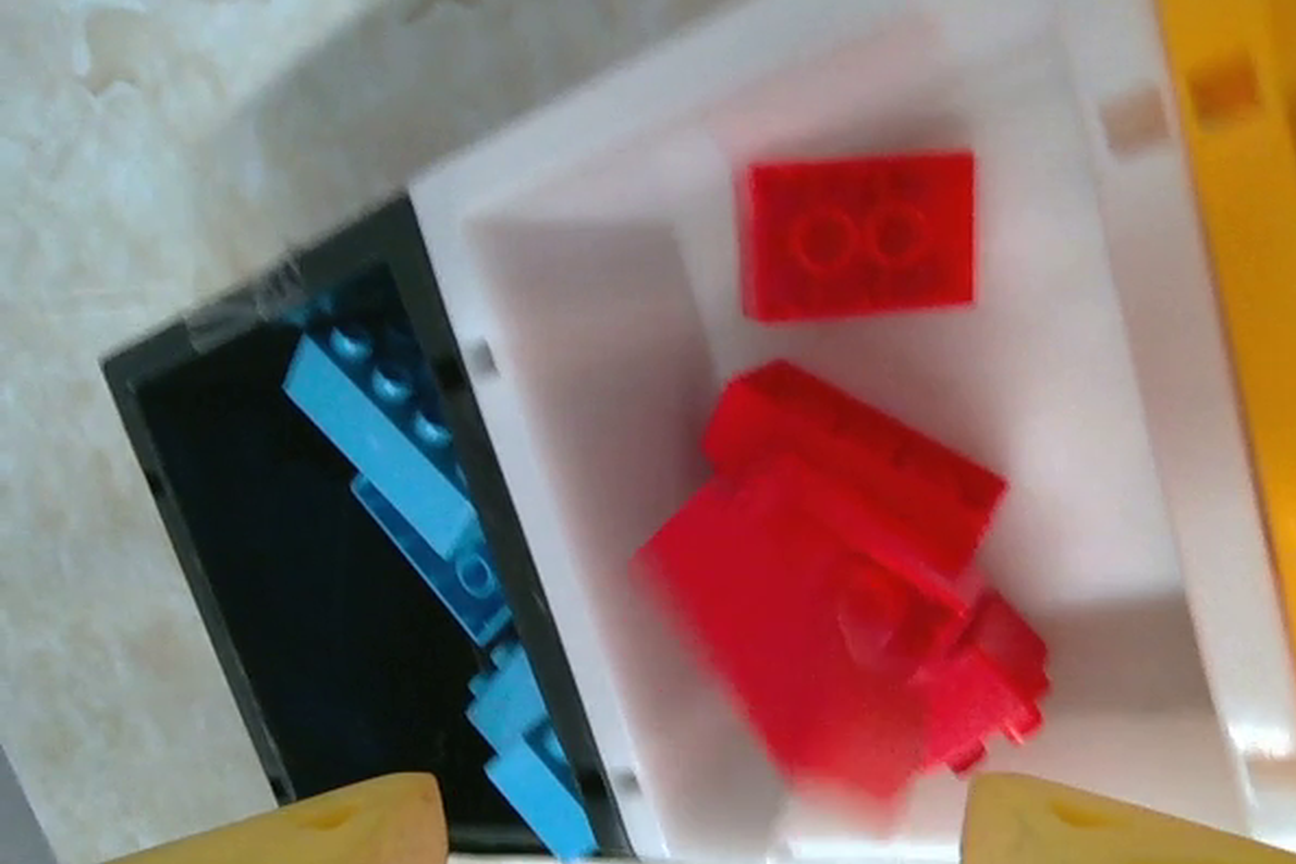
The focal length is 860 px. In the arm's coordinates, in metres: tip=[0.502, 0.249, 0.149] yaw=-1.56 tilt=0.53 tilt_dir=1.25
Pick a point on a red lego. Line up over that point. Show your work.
Red lego: at (867, 233)
Spot straight below the gripper: (909, 572)
Error right in the picture ≈ -0.020 m
Error up in the picture ≈ 0.062 m
Picture right, in the arm's axes = (cos(yaw), sin(yaw)) = (cos(-1.56), sin(-1.56)) = (0.011, -1.000)
Picture up, in the arm's axes = (-sin(yaw), cos(yaw)) = (1.000, 0.011)
Move = error right × picture right + error up × picture up = -0.020 × (0.011, -1.000) + 0.062 × (1.000, 0.011) = (0.062, 0.021) m
New position = tip + move = (0.502, 0.249) + (0.062, 0.021) = (0.564, 0.270) m
Length of the move = √(0.062² + 0.021²) = 0.065 m
Lined up before the move (within 0.02 m)? 0.065 ≥ 0.02, so no
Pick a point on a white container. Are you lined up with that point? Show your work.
White container: at (578, 231)
Spot straight below the gripper: (909, 572)
Error right in the picture ≈ -0.074 m
Error up in the picture ≈ 0.062 m
Picture right, in the arm's axes = (cos(yaw), sin(yaw)) = (cos(-1.56), sin(-1.56)) = (0.011, -1.000)
Picture up, in the arm's axes = (-sin(yaw), cos(yaw)) = (1.000, 0.011)
Move = error right × picture right + error up × picture up = -0.074 × (0.011, -1.000) + 0.062 × (1.000, 0.011) = (0.061, 0.075) m
New position = tip + move = (0.502, 0.249) + (0.061, 0.075) = (0.563, 0.324) m
Length of the move = √(0.061² + 0.075²) = 0.097 m
Lined up (within 0.02 m)? 0.097 ≥ 0.02, so no
